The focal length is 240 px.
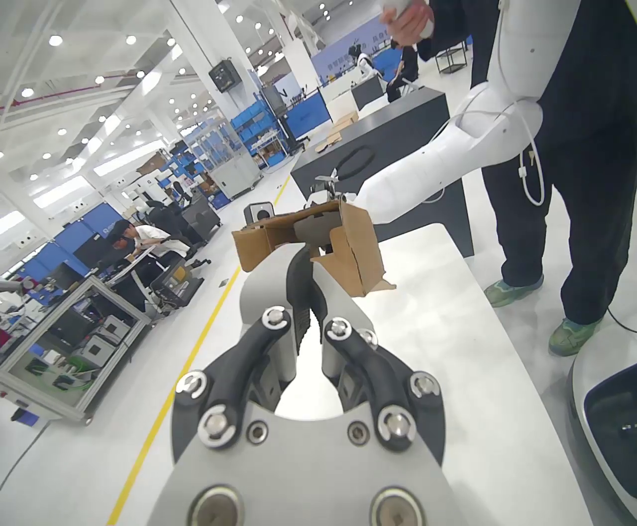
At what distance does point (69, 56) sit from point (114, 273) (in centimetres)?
461.7

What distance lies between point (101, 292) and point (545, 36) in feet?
11.407

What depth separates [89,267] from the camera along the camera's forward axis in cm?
247.6

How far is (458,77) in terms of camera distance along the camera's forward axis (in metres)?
3.775

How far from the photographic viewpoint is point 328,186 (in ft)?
0.855

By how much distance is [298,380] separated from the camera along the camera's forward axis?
0.560 m

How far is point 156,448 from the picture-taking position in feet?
4.829

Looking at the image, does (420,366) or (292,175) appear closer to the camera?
(420,366)

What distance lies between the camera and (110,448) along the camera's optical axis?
1686mm

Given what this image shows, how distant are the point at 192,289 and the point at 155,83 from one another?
17.935 feet

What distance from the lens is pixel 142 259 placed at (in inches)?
112.33

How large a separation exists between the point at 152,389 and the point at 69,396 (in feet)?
3.090

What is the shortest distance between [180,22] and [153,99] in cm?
208.7

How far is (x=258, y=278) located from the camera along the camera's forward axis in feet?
0.340

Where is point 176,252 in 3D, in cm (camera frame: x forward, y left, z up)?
(315.2, 180.6, 18.8)

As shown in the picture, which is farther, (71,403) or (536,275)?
(71,403)

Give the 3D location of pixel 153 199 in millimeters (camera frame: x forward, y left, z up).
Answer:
(3798, 2584, 1091)

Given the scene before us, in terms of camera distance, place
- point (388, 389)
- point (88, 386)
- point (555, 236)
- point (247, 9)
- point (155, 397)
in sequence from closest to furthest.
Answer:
point (388, 389) → point (555, 236) → point (155, 397) → point (88, 386) → point (247, 9)

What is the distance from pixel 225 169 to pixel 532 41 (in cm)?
555.4

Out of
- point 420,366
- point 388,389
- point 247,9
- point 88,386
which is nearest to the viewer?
point 388,389

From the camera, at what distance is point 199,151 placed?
5037 mm

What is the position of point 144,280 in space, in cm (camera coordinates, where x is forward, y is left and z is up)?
(284.2, 204.0, -17.0)

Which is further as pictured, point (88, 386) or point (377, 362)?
point (88, 386)
